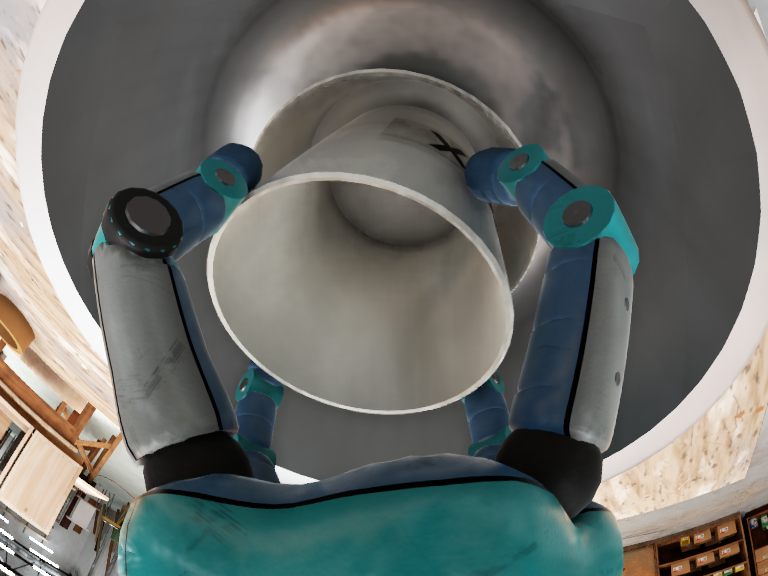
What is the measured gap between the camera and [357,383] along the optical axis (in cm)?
14.3

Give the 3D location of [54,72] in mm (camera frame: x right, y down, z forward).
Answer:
(-86, -56, 63)

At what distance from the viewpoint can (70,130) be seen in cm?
8.7

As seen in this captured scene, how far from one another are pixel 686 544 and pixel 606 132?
515.7 centimetres

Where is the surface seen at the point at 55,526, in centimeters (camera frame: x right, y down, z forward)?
(-1785.5, 1296.3, 1267.5)

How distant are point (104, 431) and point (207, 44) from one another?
5211mm

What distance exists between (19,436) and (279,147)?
11.581 meters

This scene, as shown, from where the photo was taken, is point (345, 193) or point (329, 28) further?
point (345, 193)

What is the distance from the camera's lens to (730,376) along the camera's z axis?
0.257 ft

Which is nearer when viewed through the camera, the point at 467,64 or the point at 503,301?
the point at 503,301

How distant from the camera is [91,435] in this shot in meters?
4.085

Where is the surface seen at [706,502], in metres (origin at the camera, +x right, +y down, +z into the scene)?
(2.917, 1.940, 2.243)

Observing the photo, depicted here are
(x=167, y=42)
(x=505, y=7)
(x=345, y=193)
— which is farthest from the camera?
(x=345, y=193)

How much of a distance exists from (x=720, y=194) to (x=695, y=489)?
1.792 ft

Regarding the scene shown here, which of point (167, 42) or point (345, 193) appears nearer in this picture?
point (167, 42)

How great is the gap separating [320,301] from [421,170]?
8.7 cm

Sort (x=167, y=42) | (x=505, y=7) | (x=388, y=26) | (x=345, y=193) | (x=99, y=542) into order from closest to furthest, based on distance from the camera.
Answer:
1. (x=167, y=42)
2. (x=505, y=7)
3. (x=388, y=26)
4. (x=345, y=193)
5. (x=99, y=542)

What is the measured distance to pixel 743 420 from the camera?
26.0cm

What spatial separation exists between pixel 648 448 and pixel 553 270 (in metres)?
0.101

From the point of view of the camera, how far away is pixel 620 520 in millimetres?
2543

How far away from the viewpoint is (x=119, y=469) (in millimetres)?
5009

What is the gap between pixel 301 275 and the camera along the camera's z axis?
0.160m

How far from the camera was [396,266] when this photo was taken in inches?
7.57
